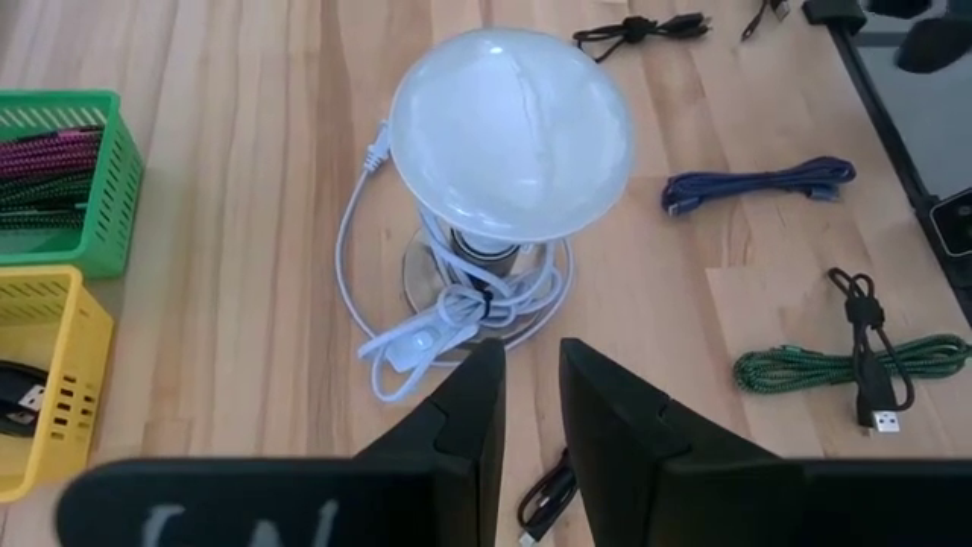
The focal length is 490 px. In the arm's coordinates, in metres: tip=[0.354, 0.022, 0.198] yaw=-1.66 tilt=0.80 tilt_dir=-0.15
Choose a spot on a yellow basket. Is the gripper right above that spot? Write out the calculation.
Yellow basket: pixel (35, 290)
Going straight down, the gripper lands at: (488, 460)
Gap right in the picture ≈ -0.250 m
Gap up in the picture ≈ 0.080 m
Picture right, in the arm's axes = (cos(yaw), sin(yaw)) = (cos(-1.66), sin(-1.66)) = (-0.089, -0.996)
Picture up, in the arm's axes = (-sin(yaw), cos(yaw)) = (0.996, -0.089)
Move = gap right · picture right + gap up · picture up = -0.250 · (-0.089, -0.996) + 0.080 · (0.996, -0.089) = (0.102, 0.242) m
Goal = tip + move = (0.354, 0.022) + (0.102, 0.242) = (0.456, 0.264) m
Length of the move = √(0.102² + 0.242²) = 0.263 m
Lined up (within 0.02 m)? 0.263 ≥ 0.02, so no
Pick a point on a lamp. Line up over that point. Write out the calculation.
Lamp: pixel (504, 135)
Going straight down, the gripper lands at: (488, 460)
Gap right in the picture ≈ -0.003 m
Gap up in the picture ≈ 0.092 m
Picture right, in the arm's axes = (cos(yaw), sin(yaw)) = (cos(-1.66), sin(-1.66)) = (-0.089, -0.996)
Picture up, in the arm's axes = (-sin(yaw), cos(yaw)) = (0.996, -0.089)
Move = gap right · picture right + gap up · picture up = -0.003 · (-0.089, -0.996) + 0.092 · (0.996, -0.089) = (0.092, -0.005) m
Goal = tip + move = (0.354, 0.022) + (0.092, -0.005) = (0.446, 0.017) m
Length of the move = √(0.092² + (-0.005)²) = 0.092 m
Lined up already (within 0.02 m)? 0.092 ≥ 0.02, so no
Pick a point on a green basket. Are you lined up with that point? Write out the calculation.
Green basket: pixel (35, 111)
Going straight down, the gripper lands at: (488, 460)
Gap right in the picture ≈ -0.281 m
Gap up in the picture ≈ 0.193 m
Picture right, in the arm's axes = (cos(yaw), sin(yaw)) = (cos(-1.66), sin(-1.66)) = (-0.089, -0.996)
Picture up, in the arm's axes = (-sin(yaw), cos(yaw)) = (0.996, -0.089)
Move = gap right · picture right + gap up · picture up = -0.281 · (-0.089, -0.996) + 0.193 · (0.996, -0.089) = (0.217, 0.263) m
Goal = tip + move = (0.354, 0.022) + (0.217, 0.263) = (0.571, 0.285) m
Length of the move = √(0.217² + 0.263²) = 0.341 m
Lined up (within 0.02 m)? 0.341 ≥ 0.02, so no
